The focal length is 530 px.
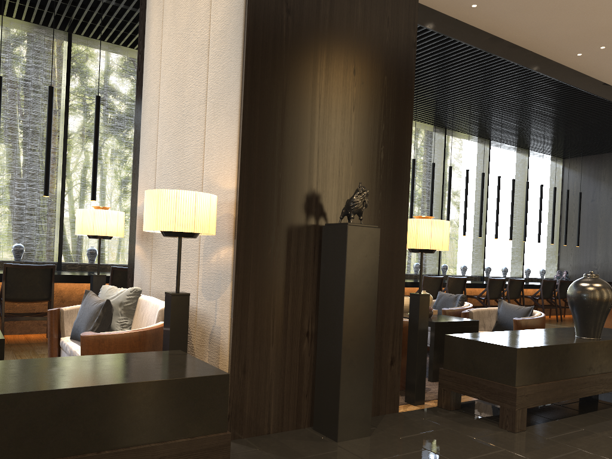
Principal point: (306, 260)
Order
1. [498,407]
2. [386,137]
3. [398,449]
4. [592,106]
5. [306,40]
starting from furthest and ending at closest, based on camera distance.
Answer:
[592,106] > [498,407] > [386,137] > [306,40] > [398,449]

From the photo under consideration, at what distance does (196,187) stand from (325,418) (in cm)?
164

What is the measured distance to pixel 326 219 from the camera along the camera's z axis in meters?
3.18

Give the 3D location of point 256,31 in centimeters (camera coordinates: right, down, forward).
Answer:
(-27, -125, 288)

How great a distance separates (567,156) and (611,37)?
6.93 m

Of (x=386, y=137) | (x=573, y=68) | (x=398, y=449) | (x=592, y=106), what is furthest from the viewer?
(x=592, y=106)

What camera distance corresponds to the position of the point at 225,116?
309 centimetres

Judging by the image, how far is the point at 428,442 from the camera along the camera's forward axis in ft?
9.78

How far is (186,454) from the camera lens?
206 cm

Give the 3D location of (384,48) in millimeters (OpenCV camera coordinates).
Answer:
(504, -1363, 3390)

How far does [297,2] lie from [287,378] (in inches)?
84.8

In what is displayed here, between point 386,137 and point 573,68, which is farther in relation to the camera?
point 573,68

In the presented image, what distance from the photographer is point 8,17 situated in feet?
22.4

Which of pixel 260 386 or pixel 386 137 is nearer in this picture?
pixel 260 386

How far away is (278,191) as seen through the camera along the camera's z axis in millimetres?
2986

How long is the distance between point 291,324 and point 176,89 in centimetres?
197

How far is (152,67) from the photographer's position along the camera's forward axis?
170 inches

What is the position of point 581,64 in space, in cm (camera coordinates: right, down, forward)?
(423, -301, 814)

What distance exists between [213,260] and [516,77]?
22.6 ft

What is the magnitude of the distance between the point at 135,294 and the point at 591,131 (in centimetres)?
1070

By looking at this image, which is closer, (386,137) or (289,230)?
(289,230)

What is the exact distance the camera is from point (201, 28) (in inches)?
136

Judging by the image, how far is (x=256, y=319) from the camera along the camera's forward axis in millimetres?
2932
